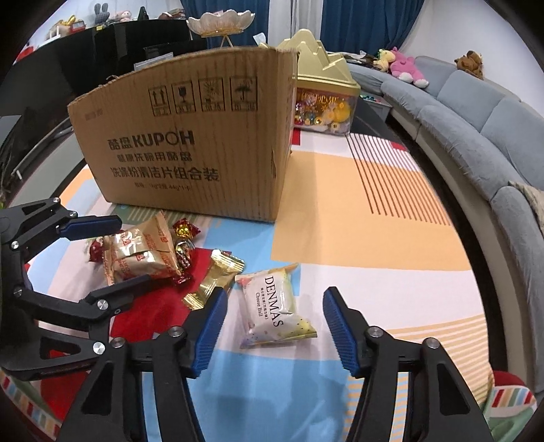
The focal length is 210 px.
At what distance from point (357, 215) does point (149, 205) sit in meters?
0.23

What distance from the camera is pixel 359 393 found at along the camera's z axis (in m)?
0.11

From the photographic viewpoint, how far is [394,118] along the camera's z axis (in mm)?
1339

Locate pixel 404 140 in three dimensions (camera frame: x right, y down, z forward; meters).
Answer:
(0.943, -0.681, 1.204)

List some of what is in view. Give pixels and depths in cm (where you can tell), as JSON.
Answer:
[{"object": "black cabinet", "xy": [101, 51]}, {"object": "grey sofa", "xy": [476, 112]}, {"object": "gold wrapped snack", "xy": [214, 278], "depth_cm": 15.4}, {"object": "shell-shaped dish", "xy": [221, 24]}, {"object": "mat", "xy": [357, 211], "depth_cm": 21.9}]

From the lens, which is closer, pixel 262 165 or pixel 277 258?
pixel 262 165

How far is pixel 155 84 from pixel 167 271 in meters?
0.14

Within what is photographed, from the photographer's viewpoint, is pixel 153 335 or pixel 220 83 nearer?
pixel 220 83

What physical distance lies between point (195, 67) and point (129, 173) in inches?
5.20

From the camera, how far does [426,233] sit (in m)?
0.20

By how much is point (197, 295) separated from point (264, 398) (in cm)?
9.0

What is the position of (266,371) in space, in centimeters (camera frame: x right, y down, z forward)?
(-0.6, 9.5, 12.3)

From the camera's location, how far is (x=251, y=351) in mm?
132

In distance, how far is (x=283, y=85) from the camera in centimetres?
10.6

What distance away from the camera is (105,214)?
8.35 inches

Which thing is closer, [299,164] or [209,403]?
[209,403]

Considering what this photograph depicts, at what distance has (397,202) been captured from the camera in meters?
0.23

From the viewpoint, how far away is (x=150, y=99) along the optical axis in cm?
10.8
